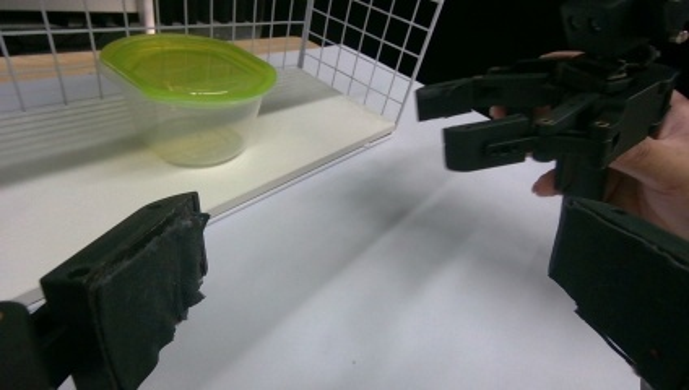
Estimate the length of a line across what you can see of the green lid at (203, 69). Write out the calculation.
Physical span ≈ 10.2 cm
Edge pixels: (112, 69), (273, 69)
Apparent span = 273 - 112 = 161 px
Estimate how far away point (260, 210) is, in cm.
25.7
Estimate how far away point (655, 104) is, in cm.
18.1
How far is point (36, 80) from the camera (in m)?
0.294
